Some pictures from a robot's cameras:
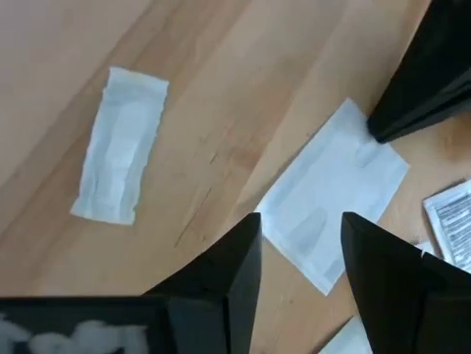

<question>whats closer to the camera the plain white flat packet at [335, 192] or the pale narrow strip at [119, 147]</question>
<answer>The pale narrow strip</answer>
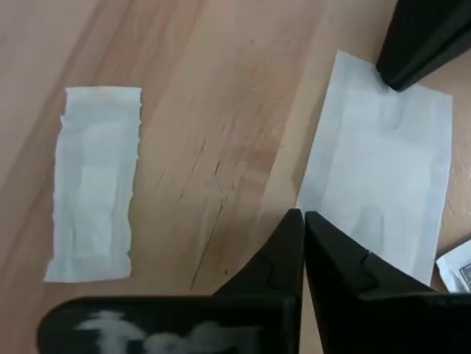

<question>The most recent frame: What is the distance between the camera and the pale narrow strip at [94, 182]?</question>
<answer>10.4 cm</answer>
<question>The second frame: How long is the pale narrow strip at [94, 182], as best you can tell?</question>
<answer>6.4 cm</answer>
